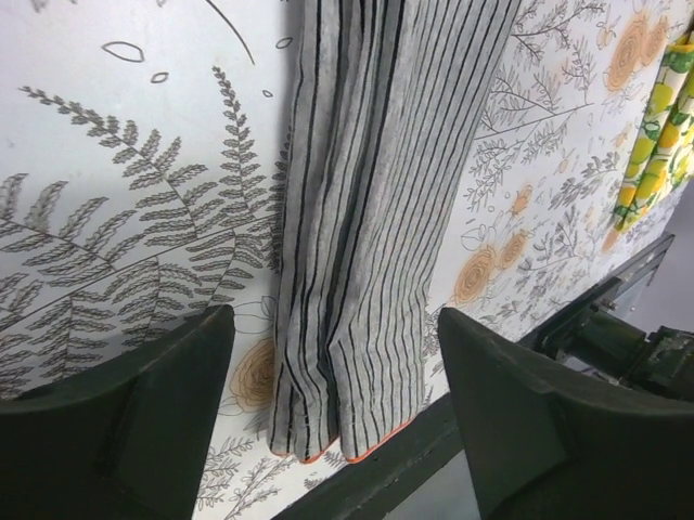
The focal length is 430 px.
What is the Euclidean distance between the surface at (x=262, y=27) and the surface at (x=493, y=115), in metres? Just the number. 0.130
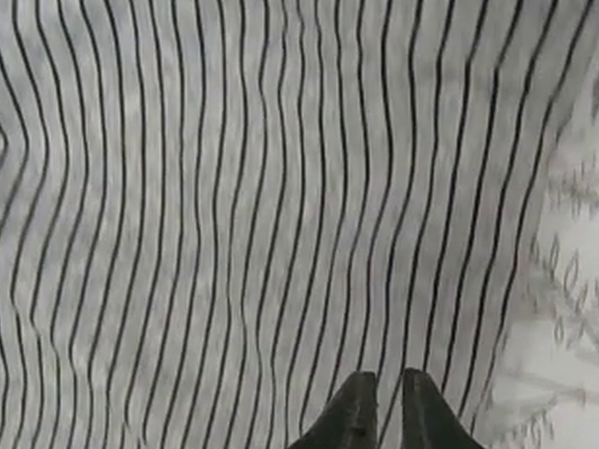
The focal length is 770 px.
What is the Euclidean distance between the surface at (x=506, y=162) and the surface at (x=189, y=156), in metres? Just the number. 0.086
